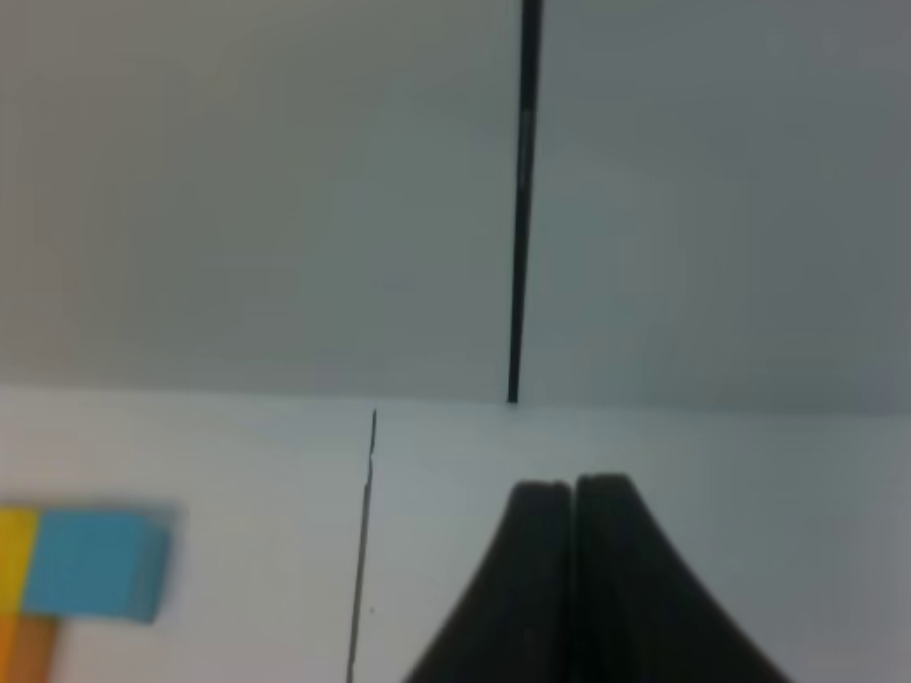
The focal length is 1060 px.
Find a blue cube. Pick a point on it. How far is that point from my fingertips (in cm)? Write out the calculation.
Where the fingertips would meet: pixel (549, 530), depth ≈ 12.0 cm
Blue cube: pixel (100, 561), depth ≈ 42.5 cm
Forward = object depth - fingertip depth = 42.5 - 12.0 = 30.5 cm
Right of the fingertips ≈ -17.2 cm
Down from the fingertips ≈ 8.8 cm
Distance = √(forward² + right² + down²) = √(30.5² + (-17.2)² + 8.8²) = 36.1 cm
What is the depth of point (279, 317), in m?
0.415
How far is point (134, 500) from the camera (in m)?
0.469
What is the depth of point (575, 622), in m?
0.097
